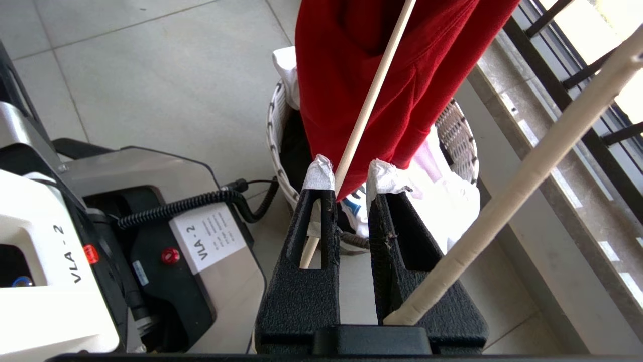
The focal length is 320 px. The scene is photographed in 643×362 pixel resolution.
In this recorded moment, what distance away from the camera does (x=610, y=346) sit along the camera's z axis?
0.70 metres

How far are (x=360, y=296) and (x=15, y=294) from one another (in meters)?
0.69

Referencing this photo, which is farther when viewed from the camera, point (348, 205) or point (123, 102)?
point (123, 102)

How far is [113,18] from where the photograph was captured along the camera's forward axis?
3.082 ft

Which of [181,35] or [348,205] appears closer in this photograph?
[348,205]

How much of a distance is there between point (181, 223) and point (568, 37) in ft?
2.76

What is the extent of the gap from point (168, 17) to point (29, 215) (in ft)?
2.88

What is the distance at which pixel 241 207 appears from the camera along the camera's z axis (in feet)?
2.07

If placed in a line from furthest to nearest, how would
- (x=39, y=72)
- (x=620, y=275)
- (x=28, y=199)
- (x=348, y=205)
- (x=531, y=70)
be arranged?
(x=39, y=72)
(x=531, y=70)
(x=620, y=275)
(x=348, y=205)
(x=28, y=199)

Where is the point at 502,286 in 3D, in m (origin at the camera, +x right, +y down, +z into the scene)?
(0.475, 0.281, 0.857)

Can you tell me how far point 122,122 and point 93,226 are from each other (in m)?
0.60

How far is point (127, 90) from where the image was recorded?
882 millimetres

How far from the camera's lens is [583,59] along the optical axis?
67.5cm

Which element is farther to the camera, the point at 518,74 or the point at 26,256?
the point at 518,74

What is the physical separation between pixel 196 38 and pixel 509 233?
1.03m

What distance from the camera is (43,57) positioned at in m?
0.88

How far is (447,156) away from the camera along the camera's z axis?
62.2 cm

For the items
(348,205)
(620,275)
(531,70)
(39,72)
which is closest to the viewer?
(348,205)

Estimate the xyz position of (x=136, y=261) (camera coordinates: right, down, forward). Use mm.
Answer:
(-312, 135, 541)

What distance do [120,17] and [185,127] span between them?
40.8 cm

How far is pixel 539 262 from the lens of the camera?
0.79 metres

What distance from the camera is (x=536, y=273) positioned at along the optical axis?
0.81 meters

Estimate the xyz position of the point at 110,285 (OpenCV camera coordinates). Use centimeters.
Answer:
(-23.0, 11.3, 34.9)
